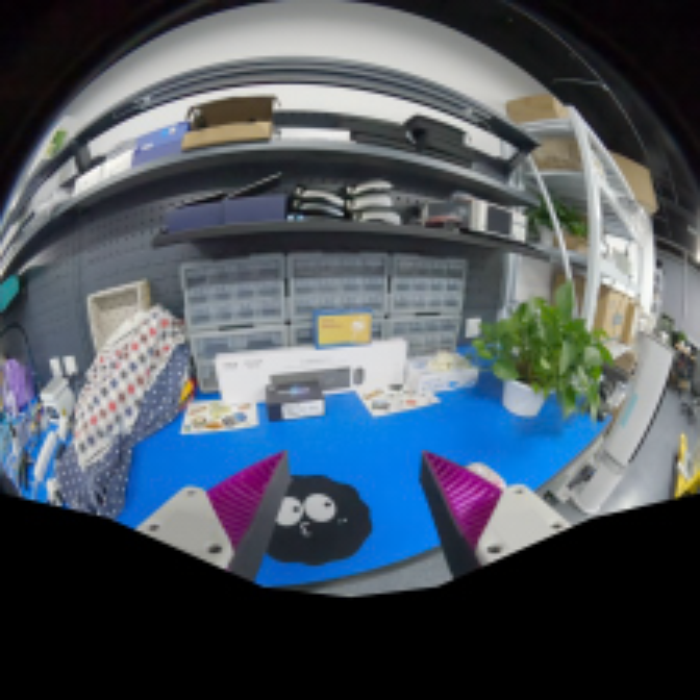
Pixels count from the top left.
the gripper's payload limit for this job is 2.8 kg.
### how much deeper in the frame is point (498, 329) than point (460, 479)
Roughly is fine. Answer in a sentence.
Along the optical axis, point (498, 329) lies beyond point (460, 479) by 555 mm.

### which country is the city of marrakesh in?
Marrakesh is in Morocco.

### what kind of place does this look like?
It looks like an indoor workshop or lab with a work table and storage shelves.

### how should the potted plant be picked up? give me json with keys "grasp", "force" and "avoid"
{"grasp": "sides of the white pot", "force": "gentle but firm", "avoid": "pulling on the leaves or tipping the pot"}

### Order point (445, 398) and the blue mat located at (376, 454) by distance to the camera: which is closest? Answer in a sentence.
Comparing point (445, 398) and the blue mat located at (376, 454), the smaller distance from the camera belongs to the blue mat located at (376, 454).

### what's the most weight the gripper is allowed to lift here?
The payload limit is 2.8 kg.

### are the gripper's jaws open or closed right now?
open, with nothing held

